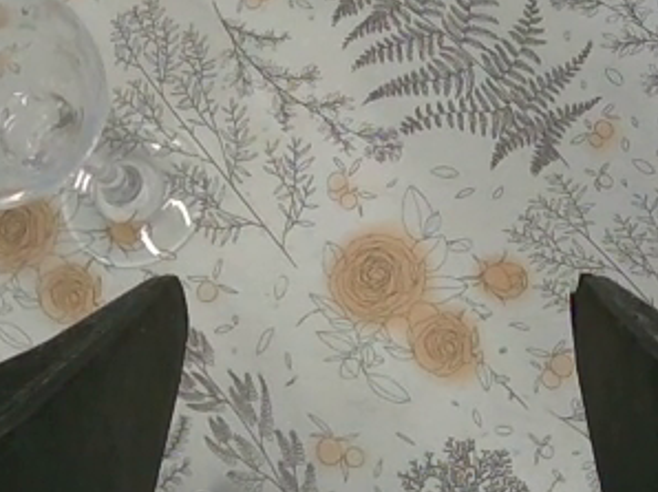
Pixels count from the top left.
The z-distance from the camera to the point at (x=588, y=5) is 40 cm.
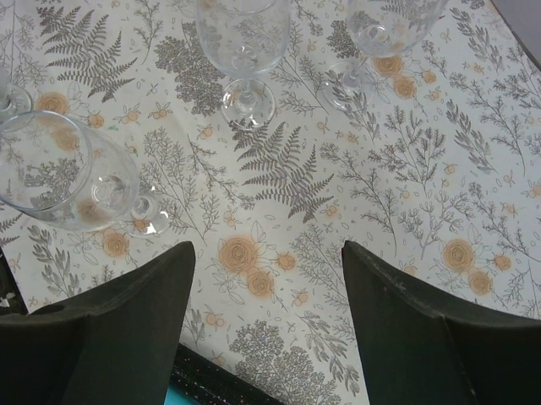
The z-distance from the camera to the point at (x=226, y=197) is 39 cm.
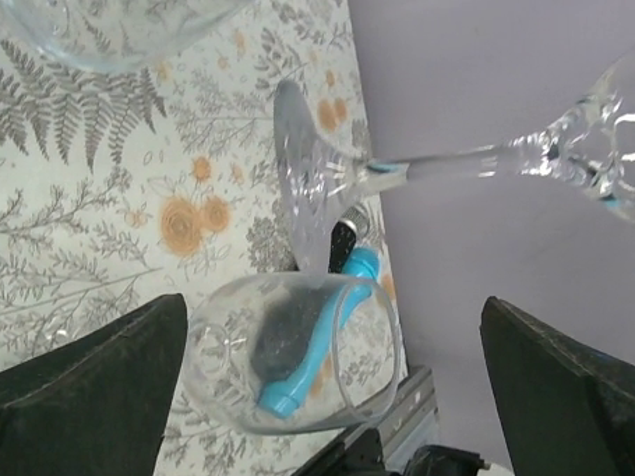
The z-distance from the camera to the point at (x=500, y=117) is 70 cm.
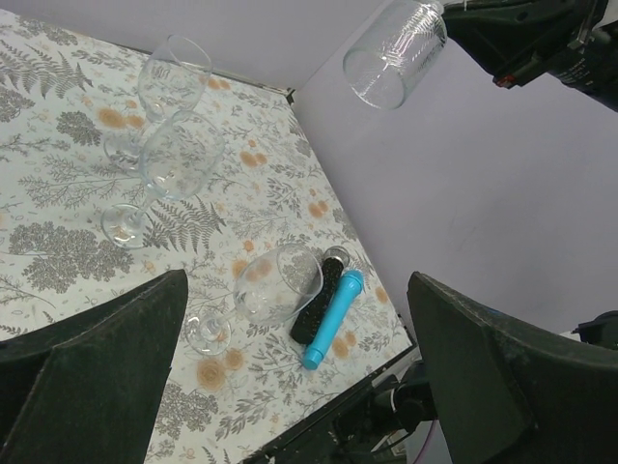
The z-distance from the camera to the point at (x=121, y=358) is 10 cm.
